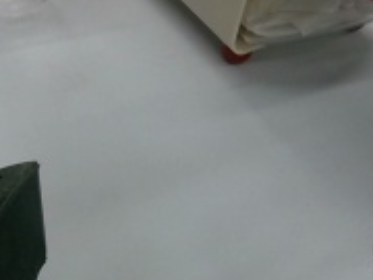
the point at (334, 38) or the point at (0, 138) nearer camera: The point at (0, 138).
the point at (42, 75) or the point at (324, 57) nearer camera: The point at (42, 75).
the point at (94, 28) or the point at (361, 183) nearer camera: The point at (361, 183).
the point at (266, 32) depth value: 22.4 centimetres.
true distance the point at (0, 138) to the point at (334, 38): 21.0 centimetres.
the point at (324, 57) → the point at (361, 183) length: 9.6 centimetres.
